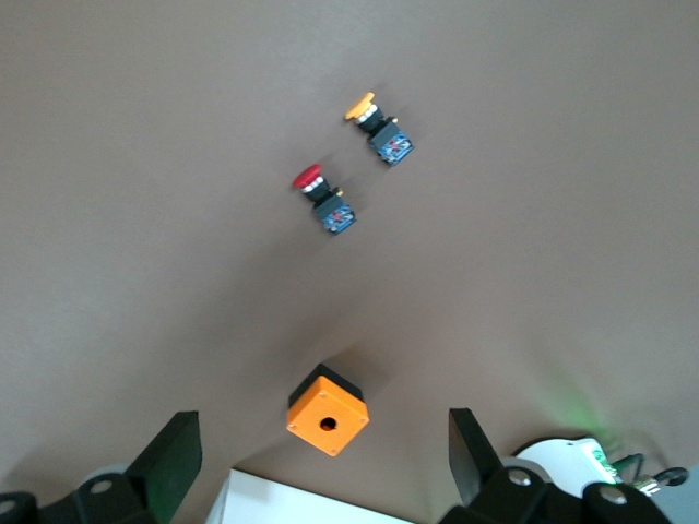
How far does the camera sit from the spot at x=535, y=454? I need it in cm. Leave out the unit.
63.6
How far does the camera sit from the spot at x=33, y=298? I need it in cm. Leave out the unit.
50.0
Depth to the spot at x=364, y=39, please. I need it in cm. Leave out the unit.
45.0
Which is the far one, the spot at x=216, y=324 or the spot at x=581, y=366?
spot at x=581, y=366
